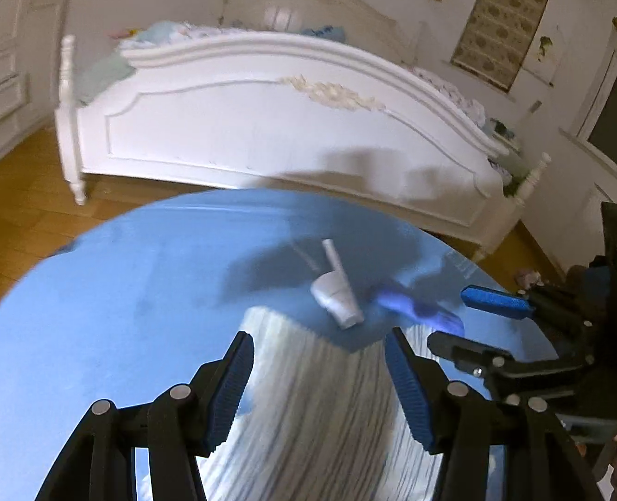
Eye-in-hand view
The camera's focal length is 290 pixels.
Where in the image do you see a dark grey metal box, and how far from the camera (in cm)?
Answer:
not visible
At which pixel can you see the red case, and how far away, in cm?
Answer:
not in frame
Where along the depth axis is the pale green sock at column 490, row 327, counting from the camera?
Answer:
no pale green sock in view
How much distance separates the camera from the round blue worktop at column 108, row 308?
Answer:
15 centimetres
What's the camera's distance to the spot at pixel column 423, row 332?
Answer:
21 centimetres
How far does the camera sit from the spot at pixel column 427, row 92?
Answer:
72 centimetres
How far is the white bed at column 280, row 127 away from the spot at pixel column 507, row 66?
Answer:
255 centimetres
